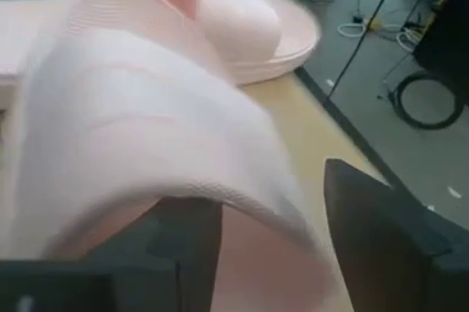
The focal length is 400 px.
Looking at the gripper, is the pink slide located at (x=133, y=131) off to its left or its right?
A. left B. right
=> A.
